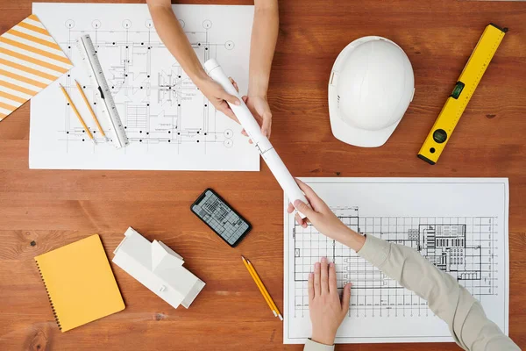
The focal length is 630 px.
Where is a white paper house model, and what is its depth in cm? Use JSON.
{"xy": [157, 268], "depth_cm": 157.3}
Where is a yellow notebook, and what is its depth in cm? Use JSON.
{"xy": [80, 282], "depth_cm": 159.2}
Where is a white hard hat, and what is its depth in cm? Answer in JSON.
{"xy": [369, 91], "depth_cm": 146.4}
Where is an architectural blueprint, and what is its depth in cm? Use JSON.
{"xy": [416, 225], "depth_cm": 163.7}
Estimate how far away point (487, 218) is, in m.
1.64
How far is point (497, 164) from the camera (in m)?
1.64
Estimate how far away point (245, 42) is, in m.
1.62
